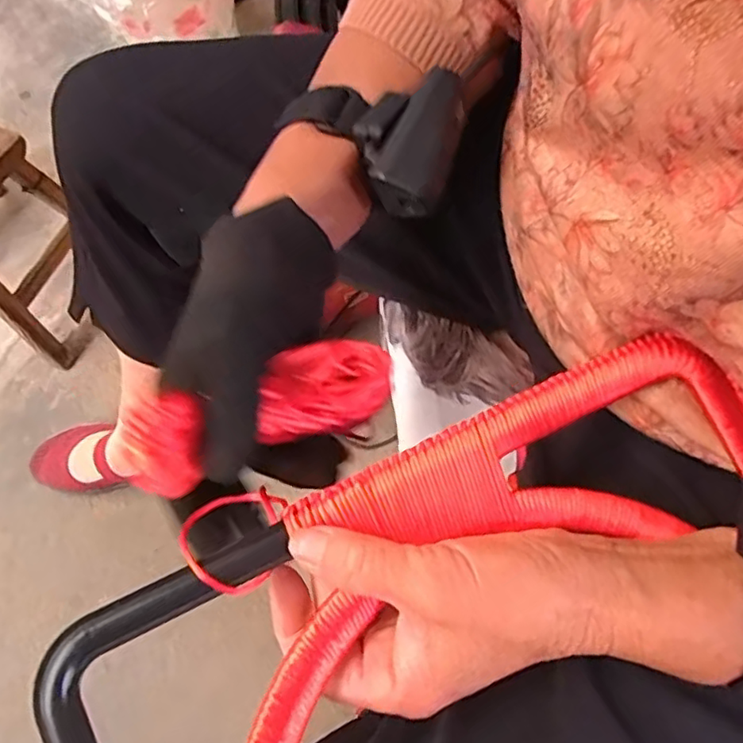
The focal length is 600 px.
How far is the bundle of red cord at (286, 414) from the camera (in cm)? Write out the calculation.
Edges: (129, 460), (389, 359)
True span ~ 12.7 cm
Span in pixels = sqrt((389 - 129)**2 + (460 - 359)**2) = 279 px
Distance = focal length * true span / span in pixels = 600 * 12.7 / 279 = 27.3 cm
